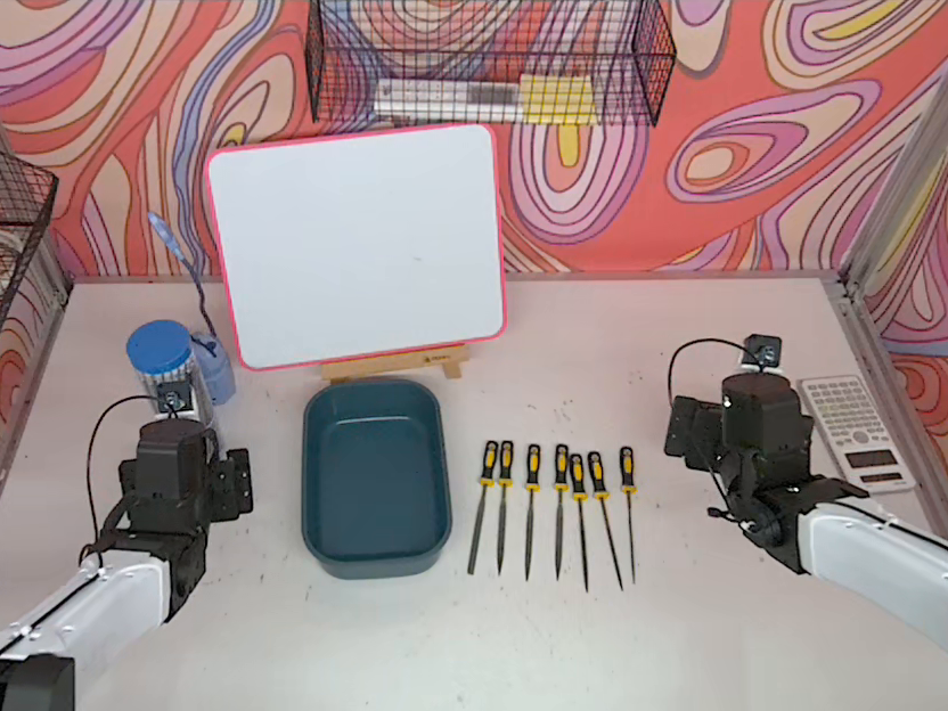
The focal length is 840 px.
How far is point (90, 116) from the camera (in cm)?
105.8
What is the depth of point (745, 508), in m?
0.693
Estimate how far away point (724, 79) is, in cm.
102.8
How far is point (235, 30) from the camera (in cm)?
98.1
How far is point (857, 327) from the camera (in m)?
1.203
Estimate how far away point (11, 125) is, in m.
1.056
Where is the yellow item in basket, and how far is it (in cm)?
(564, 94), 92.4 cm
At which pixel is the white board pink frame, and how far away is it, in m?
(370, 245), 1.045 m
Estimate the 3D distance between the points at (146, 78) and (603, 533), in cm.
77.3
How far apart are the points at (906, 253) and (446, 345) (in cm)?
65.4
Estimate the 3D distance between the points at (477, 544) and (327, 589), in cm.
17.7
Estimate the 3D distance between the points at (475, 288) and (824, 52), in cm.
50.3
